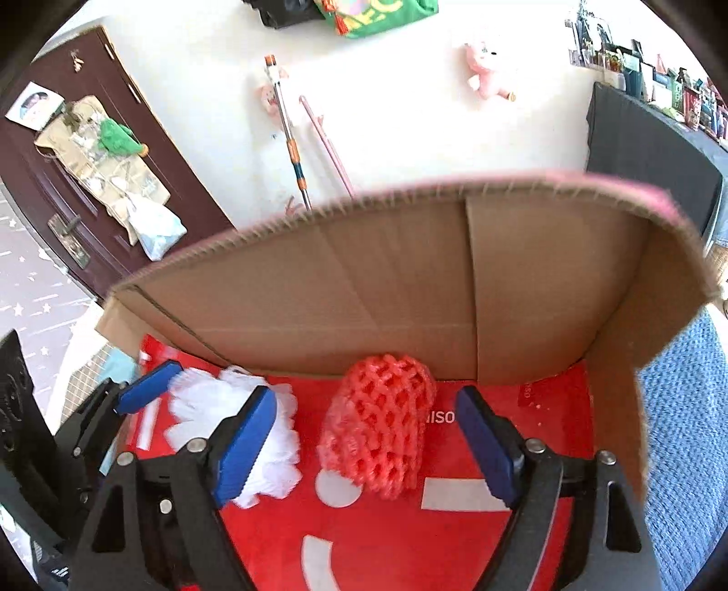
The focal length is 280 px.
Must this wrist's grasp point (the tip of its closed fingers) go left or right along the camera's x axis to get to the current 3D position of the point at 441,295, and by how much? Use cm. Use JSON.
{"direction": "right", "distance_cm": 2.9}

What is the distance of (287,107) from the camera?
2.536 feet

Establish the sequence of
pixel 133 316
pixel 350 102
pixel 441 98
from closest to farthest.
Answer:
1. pixel 133 316
2. pixel 441 98
3. pixel 350 102

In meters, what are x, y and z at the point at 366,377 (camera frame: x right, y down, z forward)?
(0.000, 0.032, 0.143)

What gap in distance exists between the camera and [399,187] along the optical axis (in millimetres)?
75

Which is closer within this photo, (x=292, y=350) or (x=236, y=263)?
(x=236, y=263)

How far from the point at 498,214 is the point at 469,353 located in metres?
0.087

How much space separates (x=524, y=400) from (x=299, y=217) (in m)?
0.163

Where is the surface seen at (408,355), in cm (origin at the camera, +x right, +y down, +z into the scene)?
(2.4, 2.2, 15.3)

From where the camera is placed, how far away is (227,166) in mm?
1091

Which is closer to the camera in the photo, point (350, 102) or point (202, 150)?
point (350, 102)

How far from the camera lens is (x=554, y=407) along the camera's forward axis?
0.136m

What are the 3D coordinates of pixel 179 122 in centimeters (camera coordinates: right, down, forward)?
(-88.2, -91.5, 85.9)

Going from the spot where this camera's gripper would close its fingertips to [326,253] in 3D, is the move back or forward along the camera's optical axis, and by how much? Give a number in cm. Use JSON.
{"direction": "back", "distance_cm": 3.0}

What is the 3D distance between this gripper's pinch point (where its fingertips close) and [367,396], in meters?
0.010

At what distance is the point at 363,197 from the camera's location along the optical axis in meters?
0.077

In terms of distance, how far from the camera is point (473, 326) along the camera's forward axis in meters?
0.118

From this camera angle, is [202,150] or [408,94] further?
[202,150]

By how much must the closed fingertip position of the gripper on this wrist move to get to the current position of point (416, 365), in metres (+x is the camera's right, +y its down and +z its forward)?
(0.027, -0.009, 0.023)

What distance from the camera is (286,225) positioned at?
0.090 metres

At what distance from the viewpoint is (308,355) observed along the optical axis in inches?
7.13

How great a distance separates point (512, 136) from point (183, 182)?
1.492 metres

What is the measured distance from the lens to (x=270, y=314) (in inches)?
5.72

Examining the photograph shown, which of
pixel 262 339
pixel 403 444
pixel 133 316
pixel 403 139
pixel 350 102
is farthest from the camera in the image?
pixel 403 139

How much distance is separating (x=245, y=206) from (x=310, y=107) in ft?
2.269

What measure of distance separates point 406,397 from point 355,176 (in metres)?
1.146

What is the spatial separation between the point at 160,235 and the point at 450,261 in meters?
1.169
